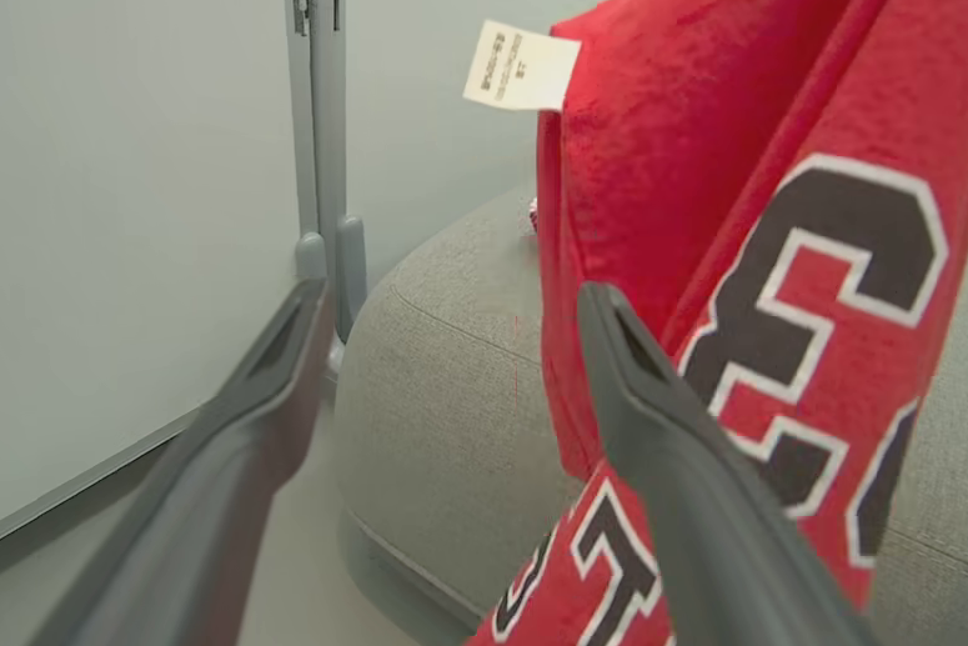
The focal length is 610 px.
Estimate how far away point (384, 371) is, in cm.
46.1
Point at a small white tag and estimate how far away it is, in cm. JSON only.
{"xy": [522, 63], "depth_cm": 17.5}
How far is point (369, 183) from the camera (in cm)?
80.5
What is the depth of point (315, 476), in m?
0.709
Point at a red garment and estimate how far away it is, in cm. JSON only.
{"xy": [767, 146], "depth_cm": 14.6}
